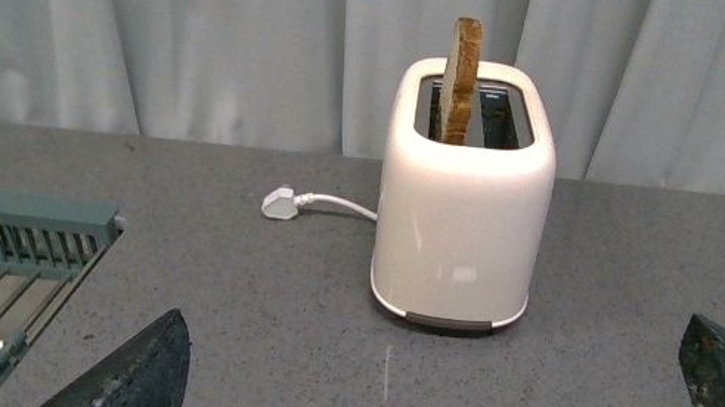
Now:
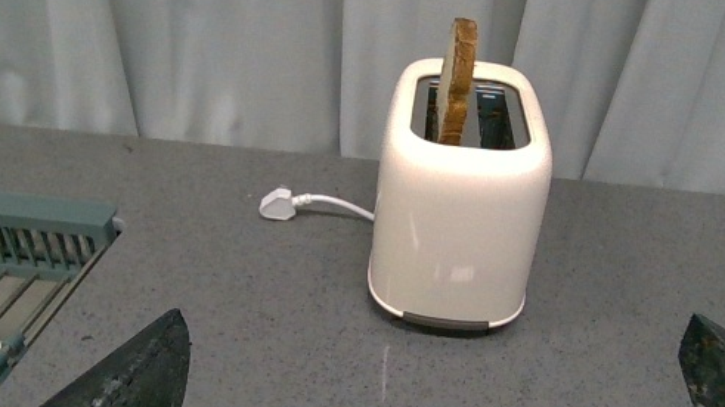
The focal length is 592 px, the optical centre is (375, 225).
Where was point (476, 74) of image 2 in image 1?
[480, 74]
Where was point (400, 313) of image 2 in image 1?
[403, 313]
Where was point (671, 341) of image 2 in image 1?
[673, 342]
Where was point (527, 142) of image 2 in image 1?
[531, 142]
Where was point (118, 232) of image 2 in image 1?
[120, 231]
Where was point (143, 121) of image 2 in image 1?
[145, 120]
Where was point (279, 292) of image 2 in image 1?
[282, 292]
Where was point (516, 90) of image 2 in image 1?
[519, 90]
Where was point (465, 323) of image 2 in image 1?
[468, 323]
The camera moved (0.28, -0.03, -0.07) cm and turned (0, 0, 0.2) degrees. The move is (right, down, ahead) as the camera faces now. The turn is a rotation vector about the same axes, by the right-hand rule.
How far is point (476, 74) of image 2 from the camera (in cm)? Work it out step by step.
Match in image 1: (480, 74)
Lens distortion: small
With the camera's turn undone = (480, 74) rotated by (0, 0, -0.2) degrees = (479, 74)
Parallax in x = 479 - 476 = 3 px, too small to triangulate
Depth ≈ 54.9 cm
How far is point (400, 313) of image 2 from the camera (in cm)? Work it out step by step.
Match in image 1: (403, 313)
Lens distortion: small
With the camera's turn undone = (403, 313) rotated by (0, 0, -0.2) degrees = (403, 313)
Parallax in x = 403 - 400 = 3 px, too small to triangulate
Depth ≈ 48.2 cm
